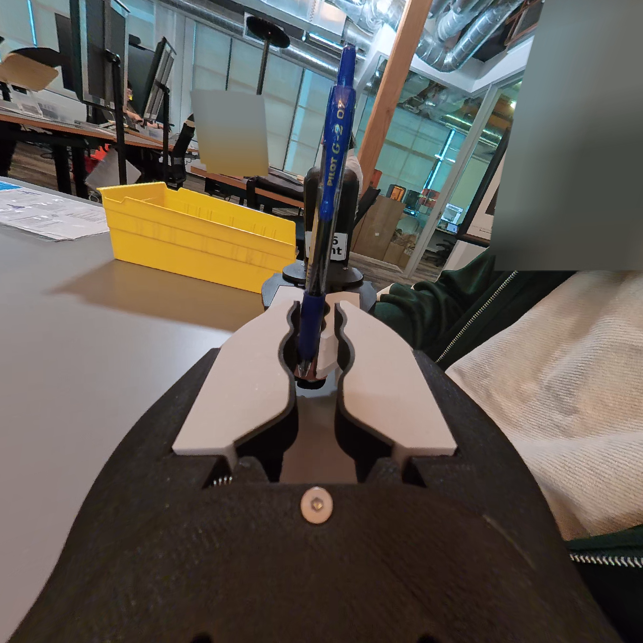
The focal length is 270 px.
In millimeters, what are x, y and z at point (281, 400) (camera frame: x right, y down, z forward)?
(-11, 22, 75)

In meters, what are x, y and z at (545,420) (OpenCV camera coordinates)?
(0.179, 0.079, 0.215)

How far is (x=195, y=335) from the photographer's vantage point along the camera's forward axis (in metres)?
0.32

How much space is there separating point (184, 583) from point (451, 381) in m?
0.08

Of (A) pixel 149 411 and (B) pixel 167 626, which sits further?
(A) pixel 149 411

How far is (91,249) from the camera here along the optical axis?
1.414ft

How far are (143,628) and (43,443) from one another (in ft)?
0.72

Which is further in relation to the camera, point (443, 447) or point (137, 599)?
point (443, 447)

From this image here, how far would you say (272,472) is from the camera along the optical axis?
20.8 cm

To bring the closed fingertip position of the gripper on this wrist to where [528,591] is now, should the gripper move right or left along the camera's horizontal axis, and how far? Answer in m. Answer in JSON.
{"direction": "right", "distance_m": 0.032}

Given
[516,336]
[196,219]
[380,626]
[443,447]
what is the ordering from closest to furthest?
[380,626] < [443,447] < [516,336] < [196,219]

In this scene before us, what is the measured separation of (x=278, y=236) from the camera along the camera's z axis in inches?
23.91

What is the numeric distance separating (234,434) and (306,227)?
21.2cm

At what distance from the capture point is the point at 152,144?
9.530 ft

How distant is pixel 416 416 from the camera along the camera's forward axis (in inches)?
2.79

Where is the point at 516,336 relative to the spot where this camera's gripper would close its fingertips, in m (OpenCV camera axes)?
(0.192, 0.024, 0.120)

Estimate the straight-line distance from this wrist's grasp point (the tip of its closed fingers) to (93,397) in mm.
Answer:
211

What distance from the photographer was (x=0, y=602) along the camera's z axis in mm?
122

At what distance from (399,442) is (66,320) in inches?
14.20

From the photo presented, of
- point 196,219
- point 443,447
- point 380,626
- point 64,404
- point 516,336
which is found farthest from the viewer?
point 196,219

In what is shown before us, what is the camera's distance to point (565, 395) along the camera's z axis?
0.21m

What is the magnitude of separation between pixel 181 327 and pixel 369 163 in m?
2.77

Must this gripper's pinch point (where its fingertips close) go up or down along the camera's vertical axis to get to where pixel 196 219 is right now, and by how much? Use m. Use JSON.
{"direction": "up", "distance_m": 0.140}

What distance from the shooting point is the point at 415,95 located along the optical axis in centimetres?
460.4

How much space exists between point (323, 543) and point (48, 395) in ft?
0.88

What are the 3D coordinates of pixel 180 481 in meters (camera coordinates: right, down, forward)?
(-0.030, 0.034, 0.057)

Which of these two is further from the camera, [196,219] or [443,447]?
[196,219]
